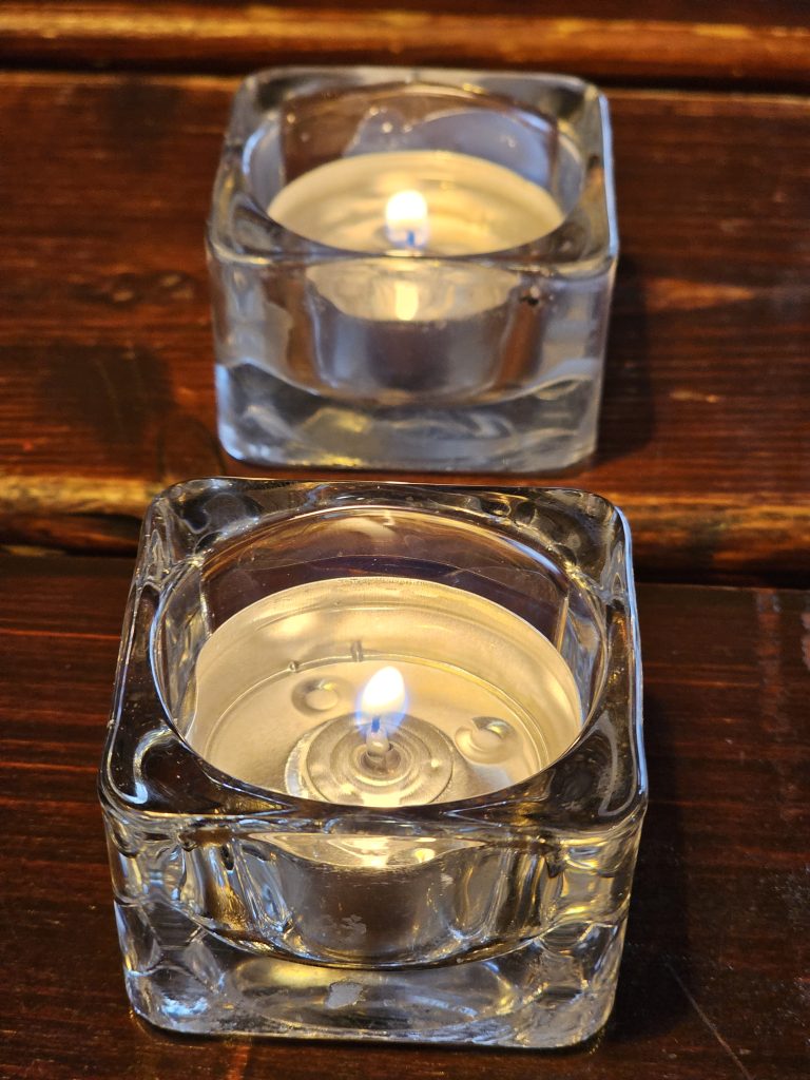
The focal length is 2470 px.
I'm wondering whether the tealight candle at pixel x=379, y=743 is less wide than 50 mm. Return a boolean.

True

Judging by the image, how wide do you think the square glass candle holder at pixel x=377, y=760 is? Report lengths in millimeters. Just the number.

52

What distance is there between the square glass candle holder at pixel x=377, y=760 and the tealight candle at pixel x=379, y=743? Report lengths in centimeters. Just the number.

0.2

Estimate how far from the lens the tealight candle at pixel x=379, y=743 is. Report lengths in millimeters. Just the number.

246

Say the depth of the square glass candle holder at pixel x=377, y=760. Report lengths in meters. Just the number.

0.247

